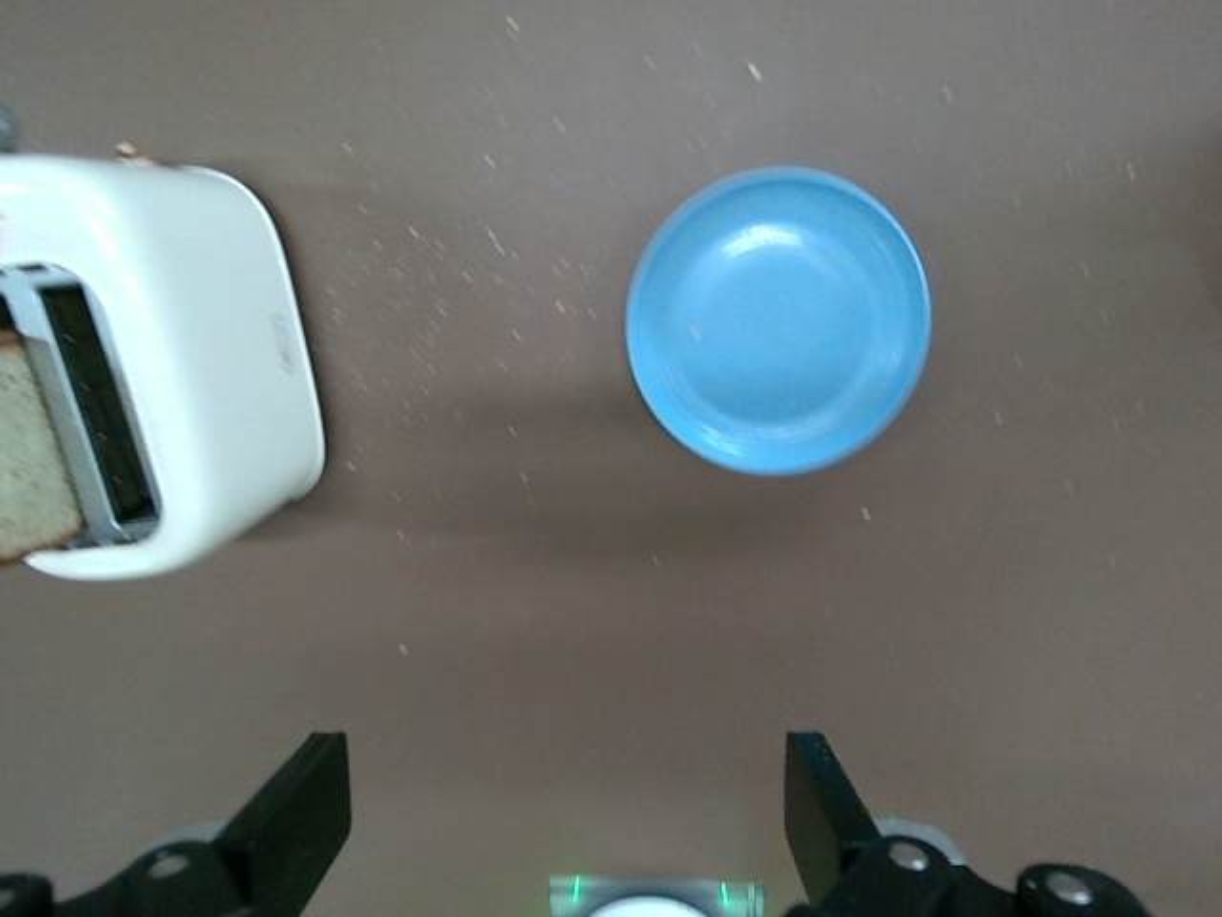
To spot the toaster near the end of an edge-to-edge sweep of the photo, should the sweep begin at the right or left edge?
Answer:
right
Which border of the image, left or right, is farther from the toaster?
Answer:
right
